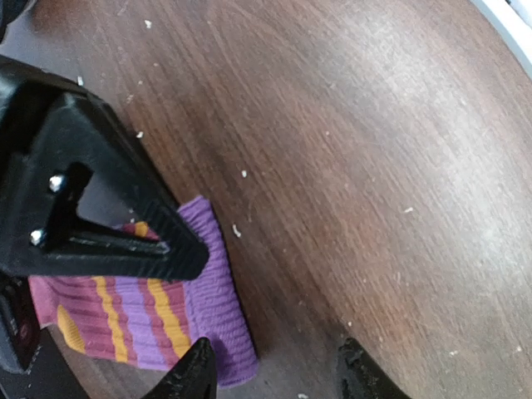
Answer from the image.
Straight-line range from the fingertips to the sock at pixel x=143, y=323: 8.2 cm.
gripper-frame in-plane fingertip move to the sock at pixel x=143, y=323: Left: 7.2 cm and down: 2.5 cm.
